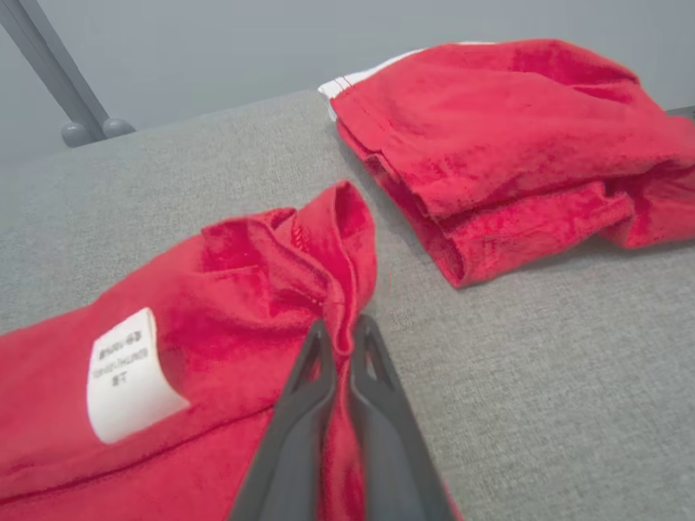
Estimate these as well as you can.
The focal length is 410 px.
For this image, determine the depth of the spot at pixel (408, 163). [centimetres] Around 16.9 cm.
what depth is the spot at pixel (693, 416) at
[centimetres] 13.6 cm from the camera.
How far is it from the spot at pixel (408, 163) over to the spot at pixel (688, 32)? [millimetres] Somewhere around 693 mm.
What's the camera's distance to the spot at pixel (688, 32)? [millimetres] The spot at pixel (688, 32) sits about 598 mm away.
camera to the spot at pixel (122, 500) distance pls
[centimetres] Its depth is about 11.6 cm.
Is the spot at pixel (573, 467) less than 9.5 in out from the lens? Yes.
